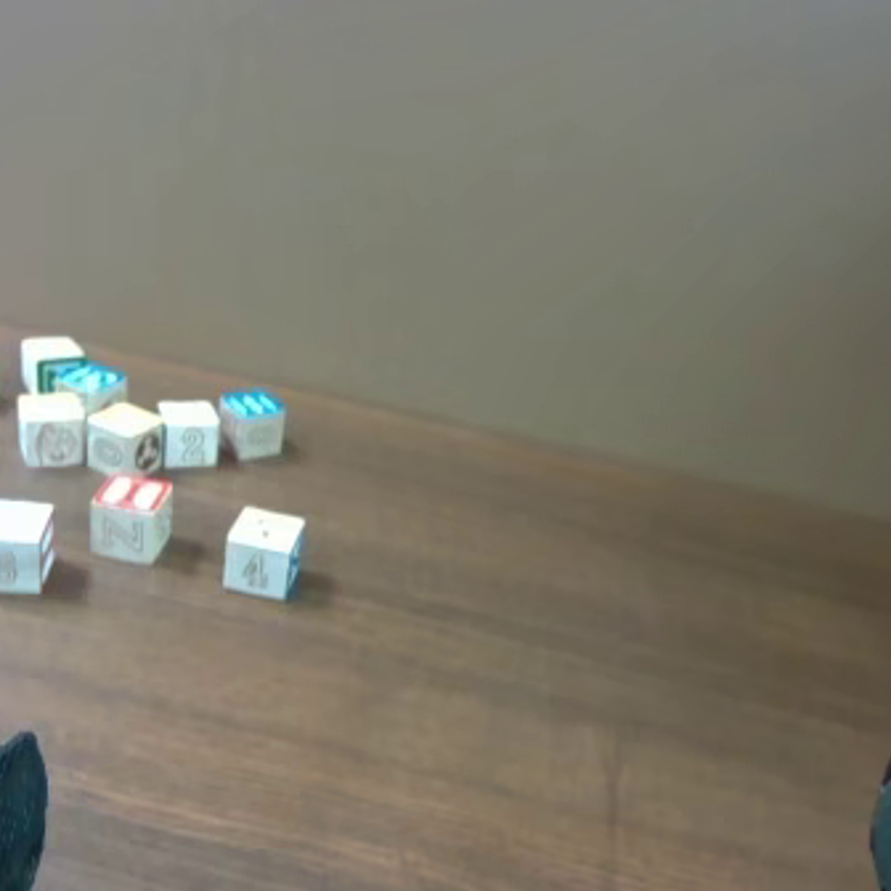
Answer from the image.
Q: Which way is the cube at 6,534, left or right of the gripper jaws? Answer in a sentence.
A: With respect to the fingers, the cube at 6,534 is located on the left.
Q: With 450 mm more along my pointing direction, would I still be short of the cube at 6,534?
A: no
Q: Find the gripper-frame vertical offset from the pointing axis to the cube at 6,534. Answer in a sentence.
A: The gripper's vertical error to the cube at 6,534, expressed in its own frame, is 103 mm down.
